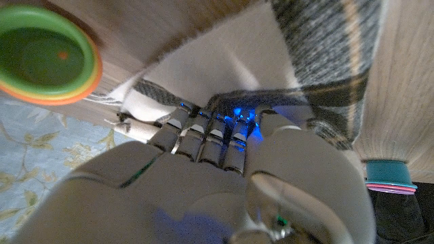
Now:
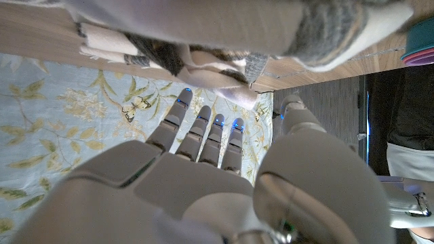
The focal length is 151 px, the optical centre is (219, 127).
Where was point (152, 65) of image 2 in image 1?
hidden
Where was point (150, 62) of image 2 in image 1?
hidden
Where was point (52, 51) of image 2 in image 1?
[81, 114]
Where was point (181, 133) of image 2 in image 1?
hidden
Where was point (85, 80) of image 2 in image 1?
[96, 136]
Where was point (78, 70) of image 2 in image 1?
[93, 127]
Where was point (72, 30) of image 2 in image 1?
[110, 111]
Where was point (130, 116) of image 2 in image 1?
hidden
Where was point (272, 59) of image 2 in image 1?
hidden
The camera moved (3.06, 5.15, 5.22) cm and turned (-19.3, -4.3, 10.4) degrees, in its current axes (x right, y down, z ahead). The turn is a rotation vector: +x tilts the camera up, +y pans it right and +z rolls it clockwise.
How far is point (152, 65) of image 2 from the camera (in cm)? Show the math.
Match in image 1: hidden, so can't triangulate
Depth by eye ≈ 27.2 cm
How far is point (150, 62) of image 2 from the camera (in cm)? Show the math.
Match in image 1: hidden, so can't triangulate
Depth by eye ≈ 26.5 cm
